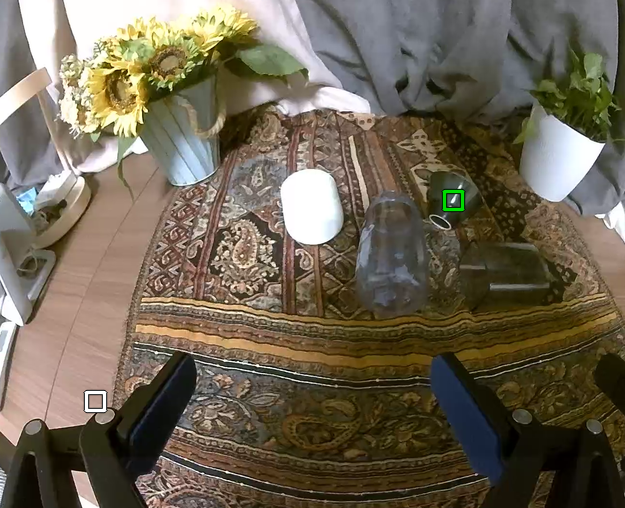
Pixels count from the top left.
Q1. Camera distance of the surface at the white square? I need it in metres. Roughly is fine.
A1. 0.23

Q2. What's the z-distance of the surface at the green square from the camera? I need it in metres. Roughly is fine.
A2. 0.32

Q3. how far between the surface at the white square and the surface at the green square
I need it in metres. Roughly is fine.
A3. 0.48

